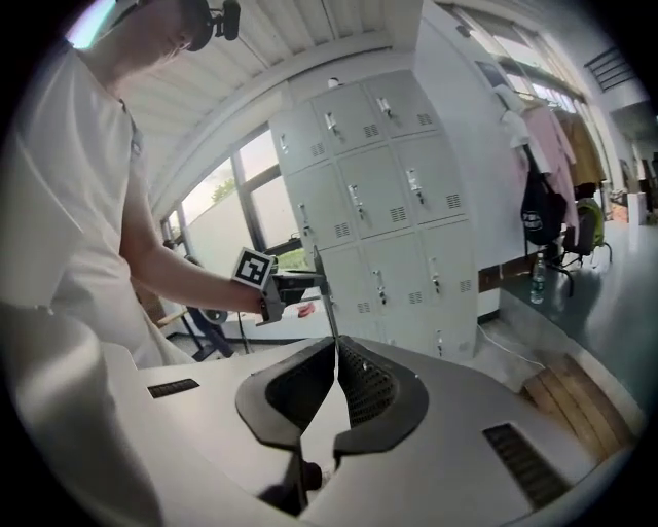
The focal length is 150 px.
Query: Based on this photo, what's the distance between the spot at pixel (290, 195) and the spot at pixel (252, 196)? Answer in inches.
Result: 53.6in
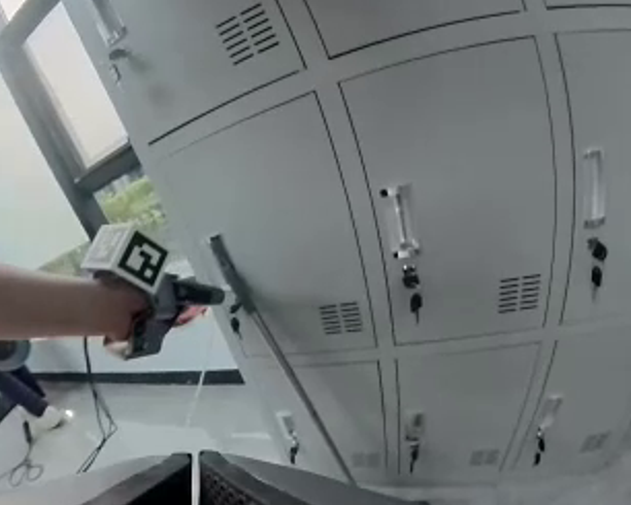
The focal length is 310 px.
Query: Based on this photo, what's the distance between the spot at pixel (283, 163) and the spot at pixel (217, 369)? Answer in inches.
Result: 44.4in
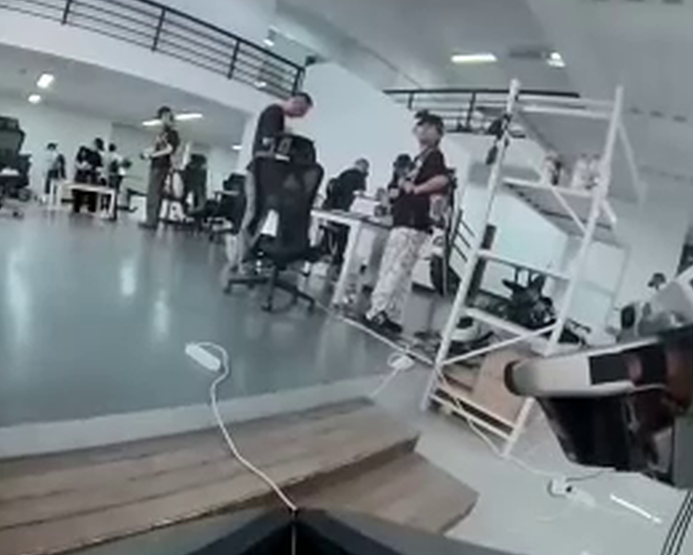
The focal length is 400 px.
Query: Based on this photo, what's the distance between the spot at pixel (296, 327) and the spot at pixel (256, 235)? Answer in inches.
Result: 30.1in
